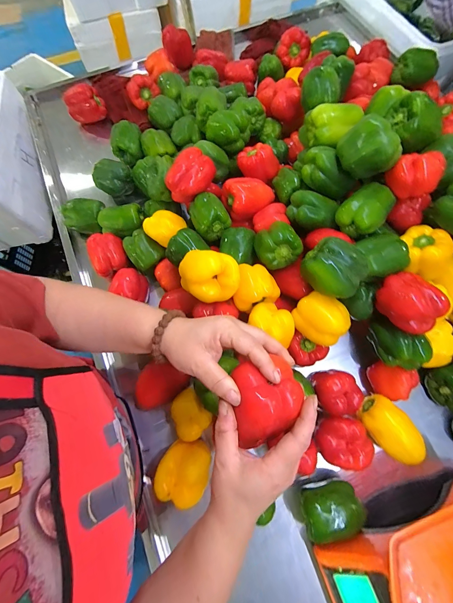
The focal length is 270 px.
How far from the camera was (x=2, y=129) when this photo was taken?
2.349 feet

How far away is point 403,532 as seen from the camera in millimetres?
354

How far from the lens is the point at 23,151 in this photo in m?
0.79

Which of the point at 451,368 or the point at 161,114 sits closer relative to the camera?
the point at 451,368

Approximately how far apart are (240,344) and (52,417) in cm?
17.3

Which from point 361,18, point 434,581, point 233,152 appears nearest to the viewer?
point 434,581

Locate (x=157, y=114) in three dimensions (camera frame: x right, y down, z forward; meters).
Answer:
(-0.171, -0.472, 0.652)

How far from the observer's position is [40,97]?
804mm

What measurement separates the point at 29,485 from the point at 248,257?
0.39 metres

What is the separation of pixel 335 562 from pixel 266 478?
29.3 cm

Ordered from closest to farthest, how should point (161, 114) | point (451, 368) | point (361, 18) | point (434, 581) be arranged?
point (434, 581)
point (451, 368)
point (161, 114)
point (361, 18)

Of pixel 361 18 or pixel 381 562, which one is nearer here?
pixel 381 562

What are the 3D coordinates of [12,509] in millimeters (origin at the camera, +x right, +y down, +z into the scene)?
(-150, 146, 203)

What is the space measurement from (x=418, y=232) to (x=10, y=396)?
22.79 inches

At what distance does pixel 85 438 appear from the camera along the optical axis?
0.853 ft

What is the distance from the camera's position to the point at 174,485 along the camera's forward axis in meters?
0.42

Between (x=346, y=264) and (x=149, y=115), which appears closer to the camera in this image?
(x=346, y=264)

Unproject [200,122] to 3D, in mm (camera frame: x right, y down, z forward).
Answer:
(-57, -412, 590)

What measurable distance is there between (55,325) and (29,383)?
0.12m

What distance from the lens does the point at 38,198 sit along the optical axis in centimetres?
84.1

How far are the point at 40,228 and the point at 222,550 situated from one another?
0.92 metres

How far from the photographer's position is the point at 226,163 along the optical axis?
570 millimetres

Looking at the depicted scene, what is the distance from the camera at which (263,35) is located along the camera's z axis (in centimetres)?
76.2
